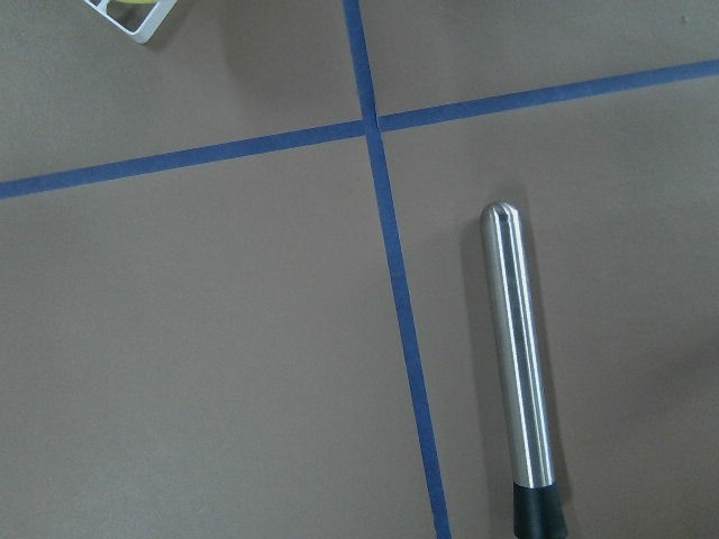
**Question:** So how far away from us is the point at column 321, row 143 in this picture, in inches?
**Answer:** It's 12.7 inches away.

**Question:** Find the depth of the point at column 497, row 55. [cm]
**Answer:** 32.4 centimetres from the camera.

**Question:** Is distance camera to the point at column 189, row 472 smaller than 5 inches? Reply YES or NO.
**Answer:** NO.

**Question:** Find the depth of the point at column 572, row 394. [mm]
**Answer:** It's roughly 338 millimetres from the lens.

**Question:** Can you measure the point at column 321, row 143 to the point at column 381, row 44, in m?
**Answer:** It comes to 0.071 metres.

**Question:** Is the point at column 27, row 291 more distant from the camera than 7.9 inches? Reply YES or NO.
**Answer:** YES.

